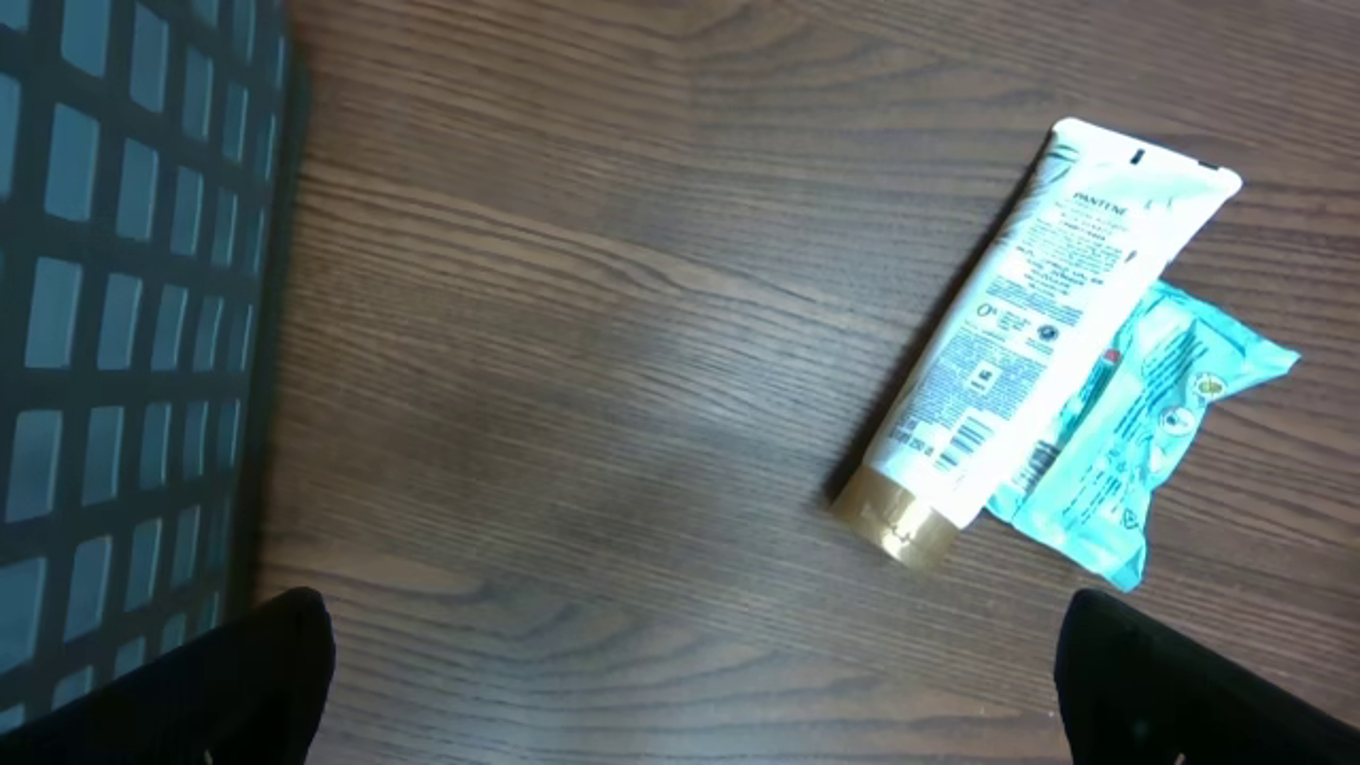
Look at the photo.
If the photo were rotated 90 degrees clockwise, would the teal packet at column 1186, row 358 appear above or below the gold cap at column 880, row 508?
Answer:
below
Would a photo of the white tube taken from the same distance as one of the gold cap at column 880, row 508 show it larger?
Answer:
yes
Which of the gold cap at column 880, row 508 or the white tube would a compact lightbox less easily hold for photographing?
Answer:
the white tube
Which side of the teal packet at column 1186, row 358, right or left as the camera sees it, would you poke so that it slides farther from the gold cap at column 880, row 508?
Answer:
left
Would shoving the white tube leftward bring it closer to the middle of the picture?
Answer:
yes
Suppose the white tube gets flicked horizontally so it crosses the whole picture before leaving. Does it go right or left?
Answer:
left
